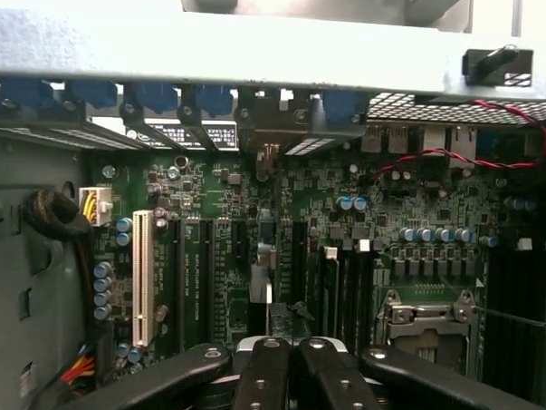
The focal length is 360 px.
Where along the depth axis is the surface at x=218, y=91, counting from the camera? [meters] About 0.114 m.
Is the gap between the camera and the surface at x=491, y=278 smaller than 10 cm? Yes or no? No.
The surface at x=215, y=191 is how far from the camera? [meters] About 0.237 m.
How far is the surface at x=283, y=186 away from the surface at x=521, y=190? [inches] About 6.8 in.
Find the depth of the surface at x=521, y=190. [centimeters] About 25.5 cm.
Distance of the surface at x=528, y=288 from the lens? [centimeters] About 25.8 cm.
